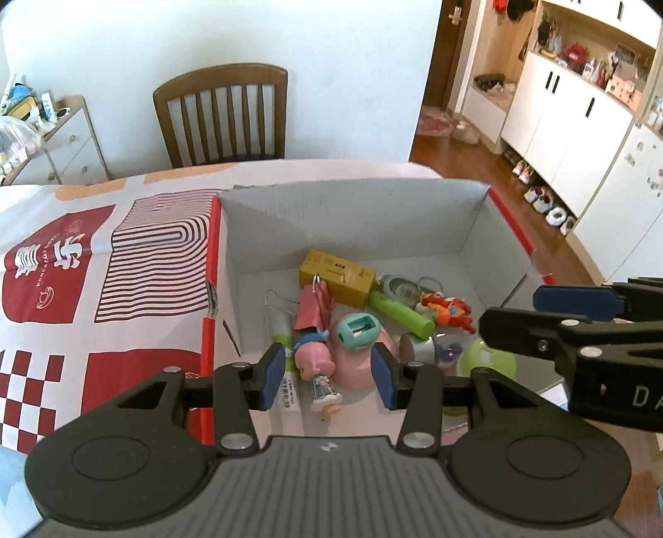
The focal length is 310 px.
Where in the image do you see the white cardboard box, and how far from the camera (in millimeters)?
(352,215), 303 millimeters

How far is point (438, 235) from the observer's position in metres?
0.344

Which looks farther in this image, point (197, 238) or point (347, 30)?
point (347, 30)

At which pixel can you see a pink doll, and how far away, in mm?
(317, 364), 244 mm

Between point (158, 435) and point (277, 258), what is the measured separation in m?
0.275

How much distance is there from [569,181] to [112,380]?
7.443ft

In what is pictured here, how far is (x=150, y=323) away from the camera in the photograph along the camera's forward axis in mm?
285

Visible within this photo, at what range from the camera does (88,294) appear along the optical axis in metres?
0.301

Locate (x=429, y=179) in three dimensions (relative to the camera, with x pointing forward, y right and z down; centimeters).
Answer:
(28.4, 10.0, -9.5)

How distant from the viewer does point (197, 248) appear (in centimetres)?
34.9

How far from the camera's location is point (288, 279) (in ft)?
1.090

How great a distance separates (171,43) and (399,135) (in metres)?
0.959

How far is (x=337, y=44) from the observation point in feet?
2.749

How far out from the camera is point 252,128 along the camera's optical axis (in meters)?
1.028

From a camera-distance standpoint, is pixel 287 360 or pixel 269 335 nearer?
pixel 287 360

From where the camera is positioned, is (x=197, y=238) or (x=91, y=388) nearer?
(x=91, y=388)

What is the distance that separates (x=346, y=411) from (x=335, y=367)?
41 millimetres

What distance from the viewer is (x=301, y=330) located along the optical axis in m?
0.274

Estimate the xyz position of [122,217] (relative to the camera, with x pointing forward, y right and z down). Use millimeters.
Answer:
(379, -304, -86)
